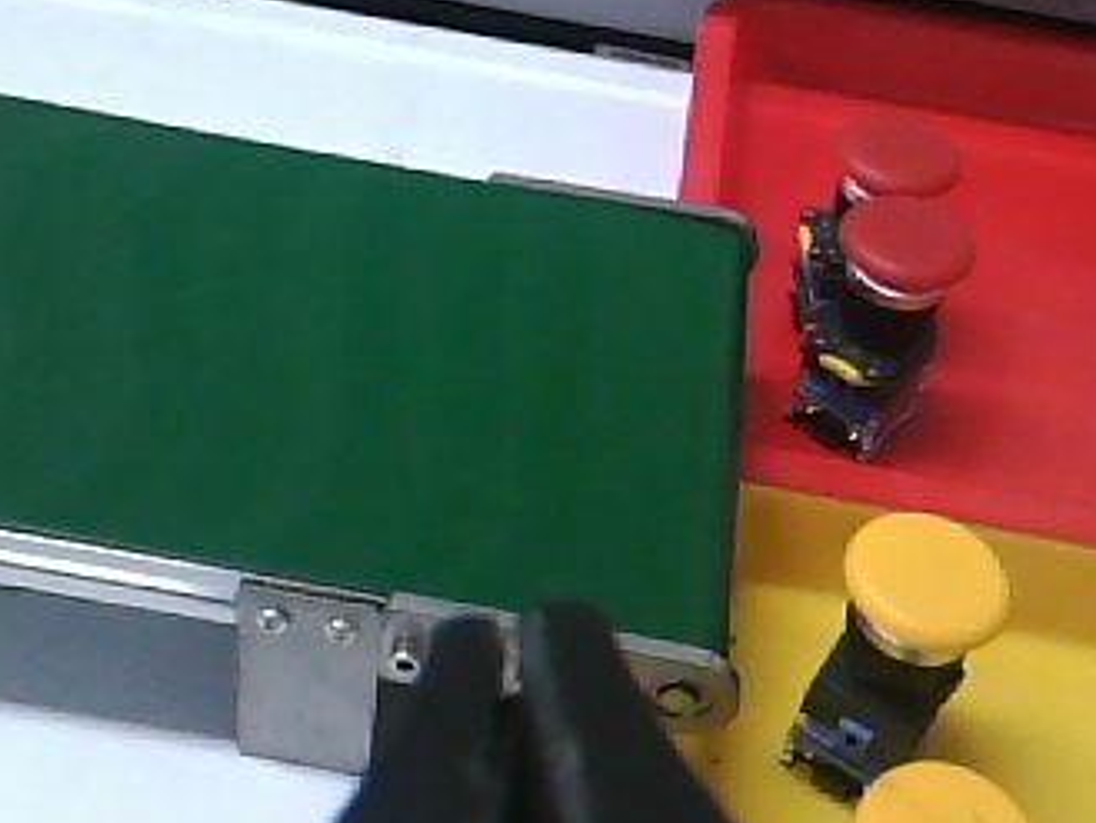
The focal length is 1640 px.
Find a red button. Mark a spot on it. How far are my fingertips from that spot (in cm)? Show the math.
Where the fingertips would meet: at (554, 741), depth ≈ 11.7 cm
Red button: at (897, 154), depth ≈ 49.2 cm
Ahead = object depth − fingertip depth = 49.2 − 11.7 = 37.5 cm
Right of the fingertips ≈ 11.3 cm
Down from the fingertips ≈ -7.3 cm
Straight-line distance = √(ahead² + right² + down²) = √(37.5² + 11.3² + (-7.3)²) = 39.8 cm
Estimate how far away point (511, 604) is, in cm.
36.7
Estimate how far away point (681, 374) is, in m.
0.424
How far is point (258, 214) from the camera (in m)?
0.451
